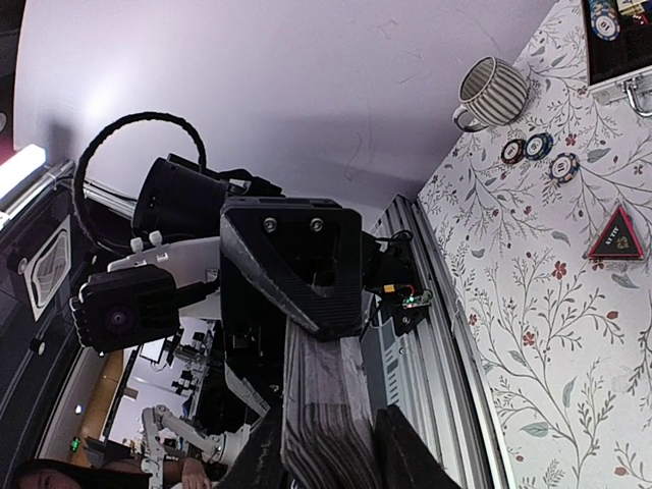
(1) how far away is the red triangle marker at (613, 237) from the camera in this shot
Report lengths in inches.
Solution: About 9.6 inches
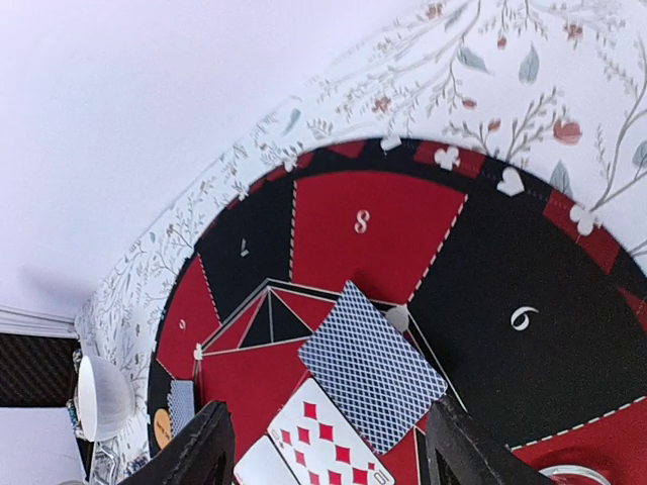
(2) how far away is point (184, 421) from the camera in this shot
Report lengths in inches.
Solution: About 10.9 inches
